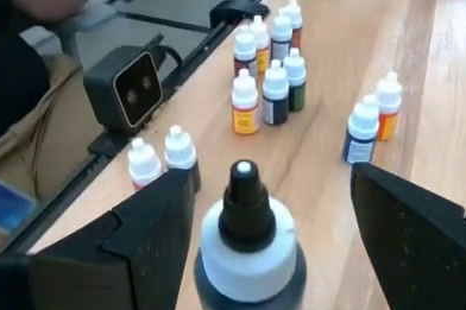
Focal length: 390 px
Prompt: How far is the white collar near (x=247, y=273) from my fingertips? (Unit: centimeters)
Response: 2.7 cm.

